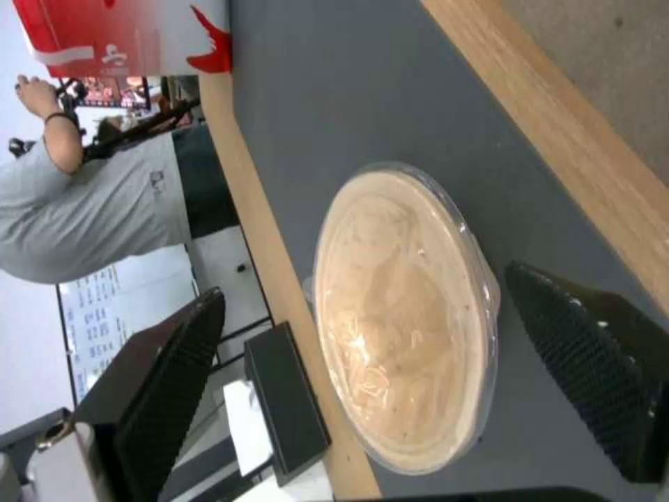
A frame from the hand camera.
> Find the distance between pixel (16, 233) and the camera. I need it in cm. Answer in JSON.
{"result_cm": 109.1}
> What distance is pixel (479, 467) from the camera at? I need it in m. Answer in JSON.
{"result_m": 0.284}
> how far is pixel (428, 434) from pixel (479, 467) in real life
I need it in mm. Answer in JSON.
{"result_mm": 93}
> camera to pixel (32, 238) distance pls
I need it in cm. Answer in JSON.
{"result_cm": 110.7}
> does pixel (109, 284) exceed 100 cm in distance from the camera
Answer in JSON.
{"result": true}
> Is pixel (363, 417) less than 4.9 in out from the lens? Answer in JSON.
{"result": false}
